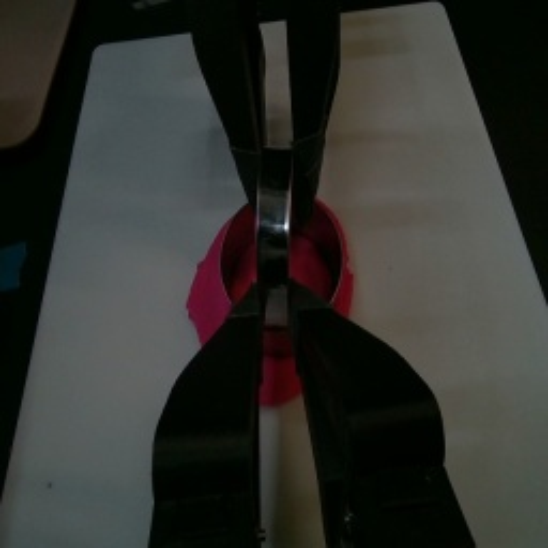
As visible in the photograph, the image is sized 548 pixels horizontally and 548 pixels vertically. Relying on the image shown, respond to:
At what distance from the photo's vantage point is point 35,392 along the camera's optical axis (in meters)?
0.17

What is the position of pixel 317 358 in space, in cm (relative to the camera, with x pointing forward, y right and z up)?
(9.8, 1.2, -1.8)

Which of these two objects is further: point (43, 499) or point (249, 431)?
point (43, 499)

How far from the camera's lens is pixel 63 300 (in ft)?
0.59

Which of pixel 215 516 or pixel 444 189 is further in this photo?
pixel 444 189

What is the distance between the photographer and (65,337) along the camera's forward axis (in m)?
0.17

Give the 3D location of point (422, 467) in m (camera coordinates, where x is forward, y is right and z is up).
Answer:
(0.072, 0.032, -0.031)

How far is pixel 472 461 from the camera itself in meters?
0.15

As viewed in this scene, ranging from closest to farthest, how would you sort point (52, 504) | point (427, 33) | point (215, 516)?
point (215, 516) → point (52, 504) → point (427, 33)

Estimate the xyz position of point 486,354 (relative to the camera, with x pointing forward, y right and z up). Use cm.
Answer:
(16.1, 10.2, -2.8)

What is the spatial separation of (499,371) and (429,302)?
0.04m

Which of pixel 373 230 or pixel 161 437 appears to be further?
pixel 373 230

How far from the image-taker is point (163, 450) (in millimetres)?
70

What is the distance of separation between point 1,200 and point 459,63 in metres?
0.30

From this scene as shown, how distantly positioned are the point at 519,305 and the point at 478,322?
0.074ft

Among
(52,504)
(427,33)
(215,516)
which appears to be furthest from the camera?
(427,33)

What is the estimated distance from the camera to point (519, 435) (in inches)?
5.91

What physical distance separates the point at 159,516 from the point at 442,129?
20.8cm

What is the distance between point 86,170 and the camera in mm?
205

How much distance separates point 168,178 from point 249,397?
5.82 inches

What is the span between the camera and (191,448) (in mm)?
70

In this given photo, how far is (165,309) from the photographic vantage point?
17.7cm

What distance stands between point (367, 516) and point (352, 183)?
14.8 centimetres
